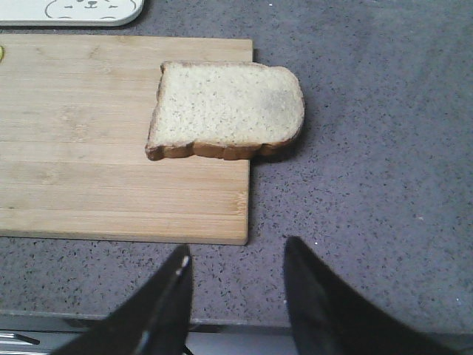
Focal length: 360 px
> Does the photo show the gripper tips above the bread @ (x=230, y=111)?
No.
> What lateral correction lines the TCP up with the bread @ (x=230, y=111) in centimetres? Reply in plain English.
Around 0.8 centimeters to the left.
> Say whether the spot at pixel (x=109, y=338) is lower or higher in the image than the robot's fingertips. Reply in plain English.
In the image, the spot at pixel (x=109, y=338) appears lower than the robot's fingertips.
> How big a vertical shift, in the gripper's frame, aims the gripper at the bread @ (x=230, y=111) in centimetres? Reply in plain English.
Target offset 0.4 centimeters up.
